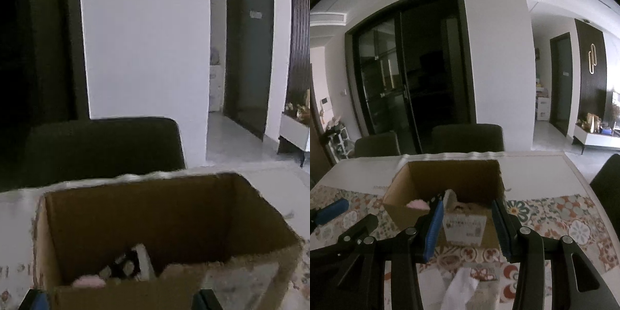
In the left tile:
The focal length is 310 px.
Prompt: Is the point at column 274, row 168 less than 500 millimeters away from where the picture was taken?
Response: No

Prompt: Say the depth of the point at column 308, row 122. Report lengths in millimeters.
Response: 2355 millimeters

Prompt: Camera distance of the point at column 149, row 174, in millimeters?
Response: 715 millimeters

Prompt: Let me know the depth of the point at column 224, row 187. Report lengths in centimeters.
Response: 37.7 centimeters

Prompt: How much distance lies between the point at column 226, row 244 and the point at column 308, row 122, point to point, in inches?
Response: 90.9 inches

